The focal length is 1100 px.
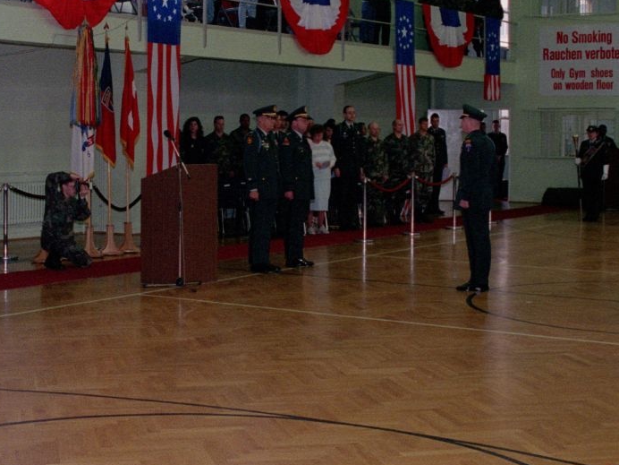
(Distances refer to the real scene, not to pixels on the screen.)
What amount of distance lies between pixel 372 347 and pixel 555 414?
212cm

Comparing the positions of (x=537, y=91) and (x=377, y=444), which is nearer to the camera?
(x=377, y=444)

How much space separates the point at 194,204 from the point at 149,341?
3.09 metres

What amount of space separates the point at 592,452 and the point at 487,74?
18.8 m

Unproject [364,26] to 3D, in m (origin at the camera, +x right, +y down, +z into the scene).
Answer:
(1.03, -3.87, 20.63)

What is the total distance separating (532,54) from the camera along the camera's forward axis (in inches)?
1009

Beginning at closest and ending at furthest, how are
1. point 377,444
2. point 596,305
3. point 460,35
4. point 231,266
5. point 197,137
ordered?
point 377,444 → point 596,305 → point 231,266 → point 197,137 → point 460,35

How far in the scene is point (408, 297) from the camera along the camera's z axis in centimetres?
1077

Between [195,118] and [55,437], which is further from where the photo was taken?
[195,118]

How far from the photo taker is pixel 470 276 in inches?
483

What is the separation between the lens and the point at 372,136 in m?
17.4

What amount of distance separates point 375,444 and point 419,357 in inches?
90.2

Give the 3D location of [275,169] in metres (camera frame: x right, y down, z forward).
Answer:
(-0.39, -0.71, 12.39)

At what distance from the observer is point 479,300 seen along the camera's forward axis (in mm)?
10704

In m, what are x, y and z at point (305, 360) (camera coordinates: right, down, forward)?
(-0.03, 0.88, 7.75)

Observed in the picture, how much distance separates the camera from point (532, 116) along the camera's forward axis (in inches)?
1012

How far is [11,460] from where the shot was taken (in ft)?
17.3

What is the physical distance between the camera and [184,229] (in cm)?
1122

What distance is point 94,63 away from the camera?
12.8 metres

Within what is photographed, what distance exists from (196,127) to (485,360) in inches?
363

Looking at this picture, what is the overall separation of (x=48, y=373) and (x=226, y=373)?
1159 mm

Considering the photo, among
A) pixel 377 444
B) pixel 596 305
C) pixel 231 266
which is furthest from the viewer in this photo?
pixel 231 266

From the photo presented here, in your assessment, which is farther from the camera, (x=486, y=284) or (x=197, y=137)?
(x=197, y=137)
